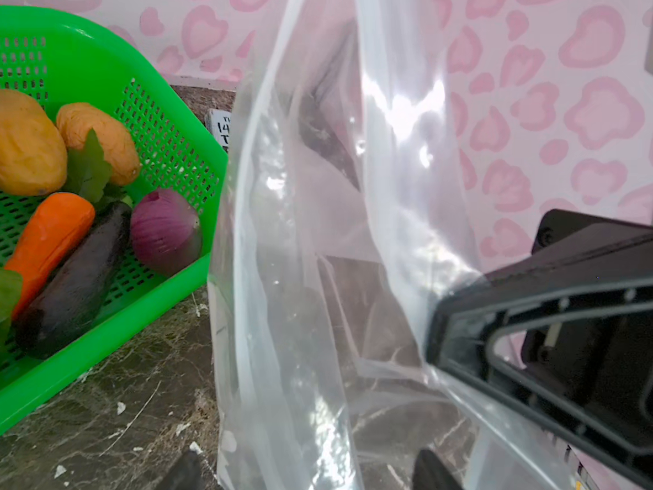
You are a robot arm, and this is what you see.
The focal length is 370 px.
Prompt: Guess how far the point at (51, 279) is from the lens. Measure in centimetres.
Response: 27.7

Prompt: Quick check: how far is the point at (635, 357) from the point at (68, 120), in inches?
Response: 16.2

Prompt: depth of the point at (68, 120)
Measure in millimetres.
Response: 326

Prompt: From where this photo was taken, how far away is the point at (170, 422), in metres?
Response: 0.300

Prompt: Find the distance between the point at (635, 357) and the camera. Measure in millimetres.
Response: 106

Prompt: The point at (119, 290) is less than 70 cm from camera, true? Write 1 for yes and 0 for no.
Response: 1

